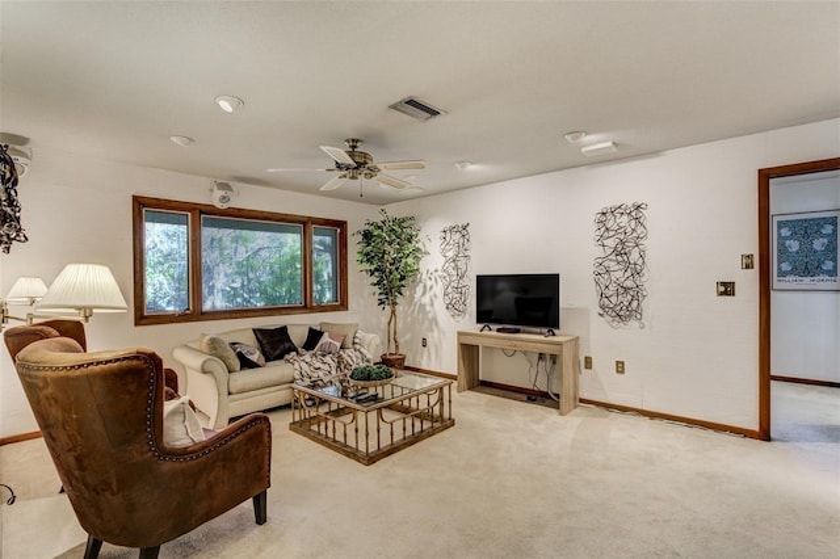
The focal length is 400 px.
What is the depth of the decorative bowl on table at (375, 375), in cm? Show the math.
Endpoints: (349, 376), (395, 374)
Real size ≈ 37.3 cm
Apparent size = √((395 − 349)² + (376 − 374)²) = 46 px
Distance from the camera = focal length × real size ÷ apparent size = 400 × 37.3 ÷ 46 = 324.3 cm
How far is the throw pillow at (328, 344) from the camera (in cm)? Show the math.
Endpoints: (315, 346), (340, 346)
Real size ≈ 29.3 cm
Apparent size = 340 − 315 = 25 px
Distance from the camera = focal length × real size ÷ apparent size = 400 × 29.3 ÷ 25 = 468.8 cm
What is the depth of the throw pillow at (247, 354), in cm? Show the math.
Endpoints: (230, 343), (264, 365)
Real size ≈ 41.4 cm
Apparent size = √((264 − 230)² + (365 − 343)²) = 40 px
Distance from the camera = focal length × real size ÷ apparent size = 400 × 41.4 ÷ 40 = 414.0 cm
